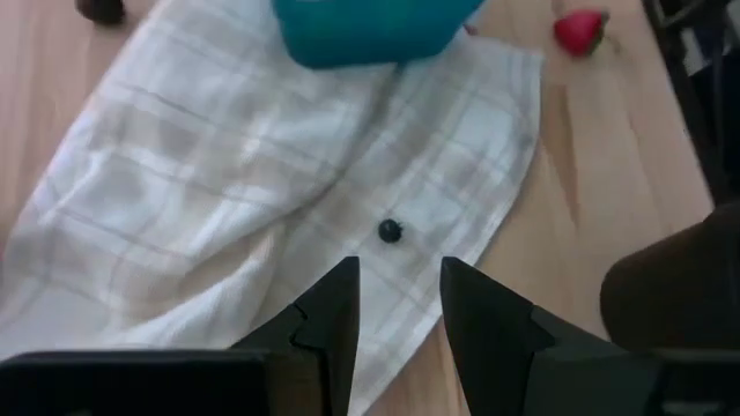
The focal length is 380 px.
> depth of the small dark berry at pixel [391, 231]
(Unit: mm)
around 228mm
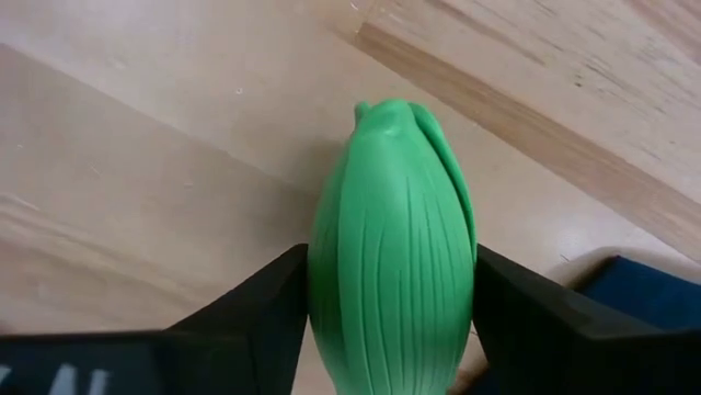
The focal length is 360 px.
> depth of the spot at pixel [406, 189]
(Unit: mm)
around 79mm
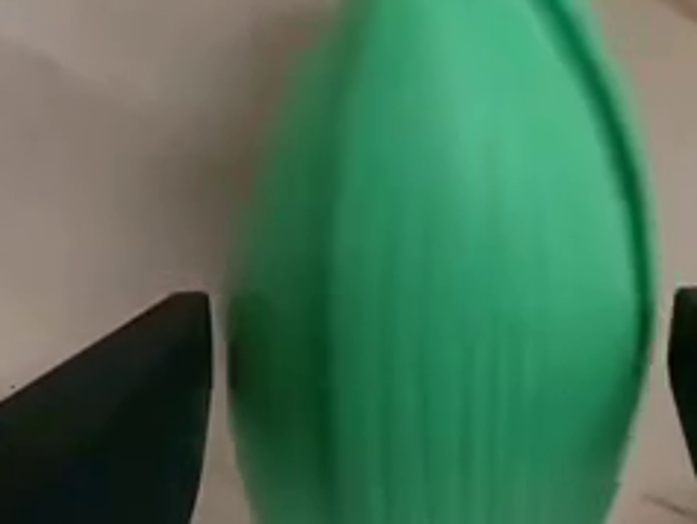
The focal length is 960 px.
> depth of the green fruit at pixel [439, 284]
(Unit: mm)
around 92mm
